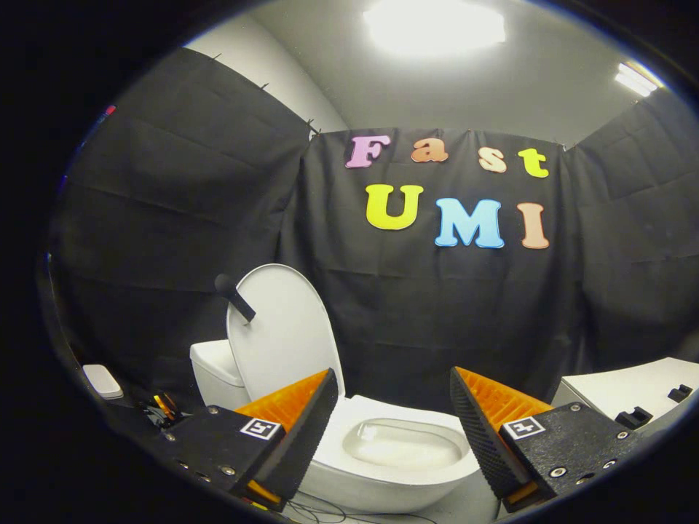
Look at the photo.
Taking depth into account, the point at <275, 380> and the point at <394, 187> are 120.5 centimetres apart.
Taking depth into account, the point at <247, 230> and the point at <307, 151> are 76.7 centimetres apart.
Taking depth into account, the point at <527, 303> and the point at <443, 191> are 81.8 centimetres apart.
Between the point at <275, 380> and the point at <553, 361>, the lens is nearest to the point at <275, 380>.
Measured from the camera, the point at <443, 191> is 117.9 centimetres away.
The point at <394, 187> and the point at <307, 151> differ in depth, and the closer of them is the point at <394, 187>.
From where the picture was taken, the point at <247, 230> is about 122.7 centimetres away.
